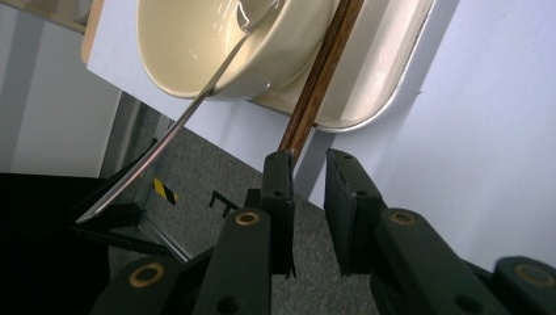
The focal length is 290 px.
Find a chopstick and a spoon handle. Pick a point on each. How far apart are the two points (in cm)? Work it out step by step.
Chopstick: pixel (336, 36), depth: about 14.0 cm
Spoon handle: pixel (186, 116), depth: about 11.4 cm
Gap across the image: about 7.8 cm
Depth gap = 14.0 - 11.4 = 2.6 cm
Straight-line distance = sqrt(gap across the image^2 + depth gap^2) = sqrt(7.8^2 + 2.6^2) = 8.2 cm
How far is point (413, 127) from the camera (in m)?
0.14
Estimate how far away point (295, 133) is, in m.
0.14
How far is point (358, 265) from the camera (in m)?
0.08
